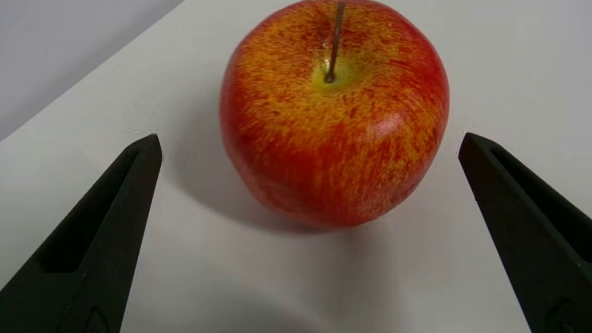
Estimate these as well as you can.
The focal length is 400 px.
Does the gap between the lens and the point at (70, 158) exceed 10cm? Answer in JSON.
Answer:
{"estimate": true}
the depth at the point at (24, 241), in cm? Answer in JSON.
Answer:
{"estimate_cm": 16.6}
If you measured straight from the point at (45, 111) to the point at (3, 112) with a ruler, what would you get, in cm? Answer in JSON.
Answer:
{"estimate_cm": 1.9}
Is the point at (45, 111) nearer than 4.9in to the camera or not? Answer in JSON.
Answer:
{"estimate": false}
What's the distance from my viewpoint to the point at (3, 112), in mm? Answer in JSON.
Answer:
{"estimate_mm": 200}
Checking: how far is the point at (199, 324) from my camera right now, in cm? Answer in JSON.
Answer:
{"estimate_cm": 14.6}
